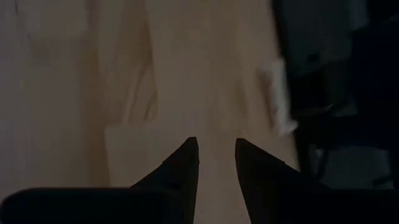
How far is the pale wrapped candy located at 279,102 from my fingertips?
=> 5 inches
